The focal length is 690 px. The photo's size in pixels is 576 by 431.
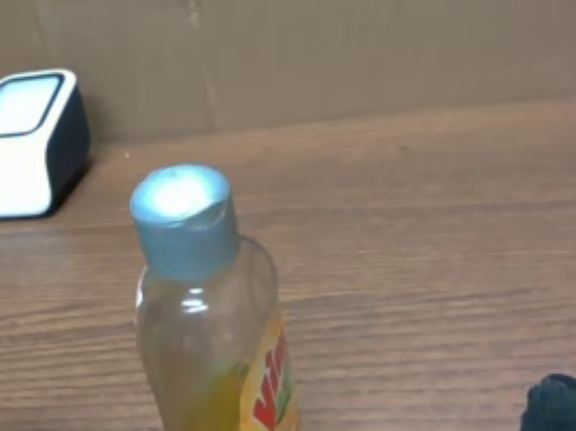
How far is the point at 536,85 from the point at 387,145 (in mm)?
140

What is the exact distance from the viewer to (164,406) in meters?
0.232

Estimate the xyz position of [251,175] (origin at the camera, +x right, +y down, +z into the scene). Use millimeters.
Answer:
(-31, -34, 565)

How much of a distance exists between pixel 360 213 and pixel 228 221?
29.0 centimetres

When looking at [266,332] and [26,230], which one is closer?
[266,332]

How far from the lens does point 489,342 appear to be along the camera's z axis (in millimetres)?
371

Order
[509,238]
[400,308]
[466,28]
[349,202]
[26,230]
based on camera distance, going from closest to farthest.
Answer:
[400,308] → [509,238] → [349,202] → [26,230] → [466,28]

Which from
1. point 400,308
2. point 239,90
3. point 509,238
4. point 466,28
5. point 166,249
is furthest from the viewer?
point 239,90

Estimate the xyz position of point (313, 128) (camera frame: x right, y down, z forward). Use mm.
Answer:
(21, -79, 626)

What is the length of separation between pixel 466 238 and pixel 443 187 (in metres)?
0.066

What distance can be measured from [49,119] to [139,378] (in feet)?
0.862

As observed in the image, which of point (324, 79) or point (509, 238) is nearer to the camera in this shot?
point (509, 238)

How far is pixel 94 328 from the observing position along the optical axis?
421 mm

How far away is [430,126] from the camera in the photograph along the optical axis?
594mm

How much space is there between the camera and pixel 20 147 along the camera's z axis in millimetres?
530

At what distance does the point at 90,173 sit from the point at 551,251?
386 mm

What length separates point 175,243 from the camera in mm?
203

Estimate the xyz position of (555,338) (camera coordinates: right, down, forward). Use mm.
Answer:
(130, 60, 367)

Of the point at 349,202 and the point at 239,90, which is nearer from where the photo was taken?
the point at 349,202

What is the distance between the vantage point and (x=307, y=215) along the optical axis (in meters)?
0.501

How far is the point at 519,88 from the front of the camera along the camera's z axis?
1.984 ft

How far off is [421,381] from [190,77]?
380mm

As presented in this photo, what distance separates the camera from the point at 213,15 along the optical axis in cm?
59.8
